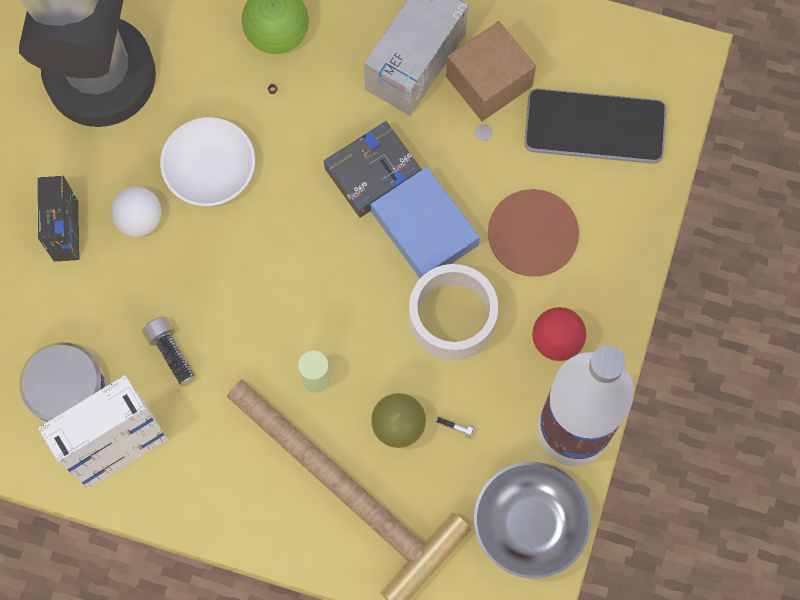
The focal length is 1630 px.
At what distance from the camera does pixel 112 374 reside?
1.731m

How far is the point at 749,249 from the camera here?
8.886 feet

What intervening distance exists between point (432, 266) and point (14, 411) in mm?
467

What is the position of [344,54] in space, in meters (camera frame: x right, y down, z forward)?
(-0.062, -0.276, 1.832)

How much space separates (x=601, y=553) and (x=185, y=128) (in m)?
1.127

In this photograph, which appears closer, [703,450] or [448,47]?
[448,47]

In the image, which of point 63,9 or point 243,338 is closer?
point 63,9

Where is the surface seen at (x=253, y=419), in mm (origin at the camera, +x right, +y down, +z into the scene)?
(-153, 124, 1700)

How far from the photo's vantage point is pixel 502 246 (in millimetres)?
1765

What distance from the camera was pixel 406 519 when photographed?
168.8 cm

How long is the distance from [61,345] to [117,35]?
33.3cm

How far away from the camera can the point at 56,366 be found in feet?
5.569

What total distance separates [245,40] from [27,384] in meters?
0.459

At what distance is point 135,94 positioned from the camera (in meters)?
1.781

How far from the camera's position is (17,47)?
183.5 cm

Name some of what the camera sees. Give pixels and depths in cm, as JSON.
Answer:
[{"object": "ball", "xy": [136, 211], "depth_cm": 172.6}]

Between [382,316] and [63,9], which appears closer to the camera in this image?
[63,9]

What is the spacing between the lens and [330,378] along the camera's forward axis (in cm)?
172.8
